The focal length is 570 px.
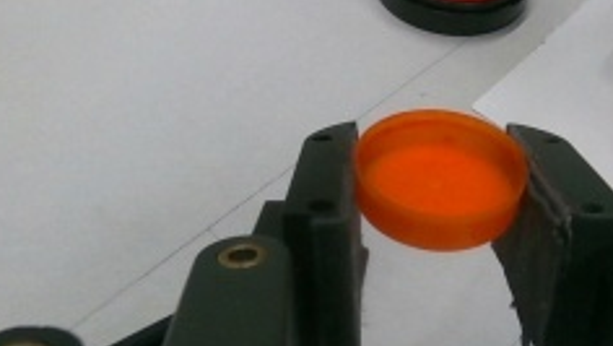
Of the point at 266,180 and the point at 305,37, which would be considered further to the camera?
the point at 305,37

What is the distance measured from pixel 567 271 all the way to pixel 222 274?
0.049 metres

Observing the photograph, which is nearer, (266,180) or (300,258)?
(300,258)

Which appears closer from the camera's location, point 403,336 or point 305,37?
point 403,336

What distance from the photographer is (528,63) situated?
0.224 metres

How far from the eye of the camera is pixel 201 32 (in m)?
0.241

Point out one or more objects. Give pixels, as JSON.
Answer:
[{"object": "orange round cap", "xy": [440, 178]}]

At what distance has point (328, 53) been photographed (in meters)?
0.231

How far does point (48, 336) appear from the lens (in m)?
0.064

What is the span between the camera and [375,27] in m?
0.241

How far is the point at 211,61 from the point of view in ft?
0.755

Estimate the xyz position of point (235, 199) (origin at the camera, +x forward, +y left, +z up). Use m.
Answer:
(0.188, 0.022, -0.009)

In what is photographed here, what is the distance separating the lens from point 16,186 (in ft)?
0.639

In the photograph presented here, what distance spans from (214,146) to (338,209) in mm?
129

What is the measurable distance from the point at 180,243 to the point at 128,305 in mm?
24

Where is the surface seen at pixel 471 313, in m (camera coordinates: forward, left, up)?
(0.158, -0.048, -0.041)

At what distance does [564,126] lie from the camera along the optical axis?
202 mm

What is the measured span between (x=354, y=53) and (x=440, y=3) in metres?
0.040
